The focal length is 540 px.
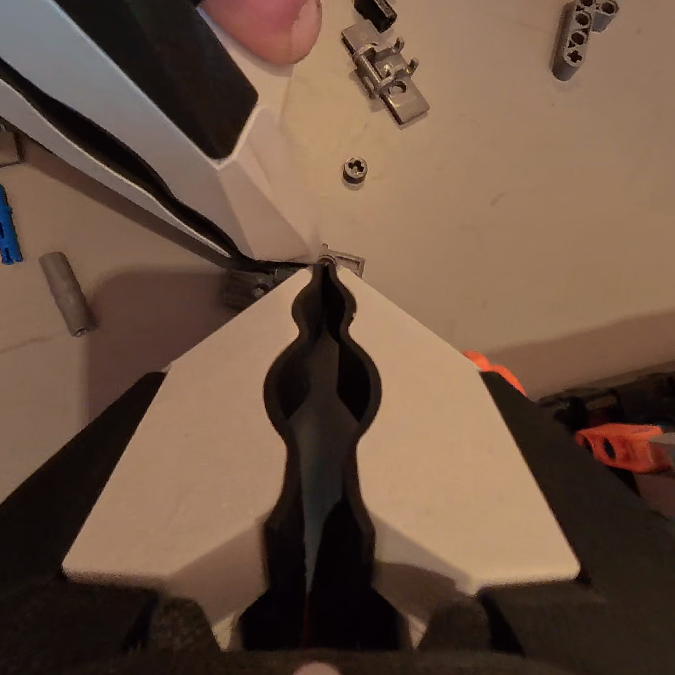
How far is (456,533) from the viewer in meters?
0.070

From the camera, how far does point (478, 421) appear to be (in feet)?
0.283

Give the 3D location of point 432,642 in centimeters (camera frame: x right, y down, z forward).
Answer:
(1.0, 3.2, 5.9)

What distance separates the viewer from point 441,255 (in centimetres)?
17.1

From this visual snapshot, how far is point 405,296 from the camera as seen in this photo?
167mm

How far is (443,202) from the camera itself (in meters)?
0.174

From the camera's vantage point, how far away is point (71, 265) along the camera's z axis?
0.156 metres

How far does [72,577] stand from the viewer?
2.50 inches

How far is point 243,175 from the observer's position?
97 millimetres

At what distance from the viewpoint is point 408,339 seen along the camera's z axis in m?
0.104

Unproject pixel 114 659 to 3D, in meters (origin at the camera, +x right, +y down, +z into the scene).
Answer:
(-0.021, 0.031, 0.052)
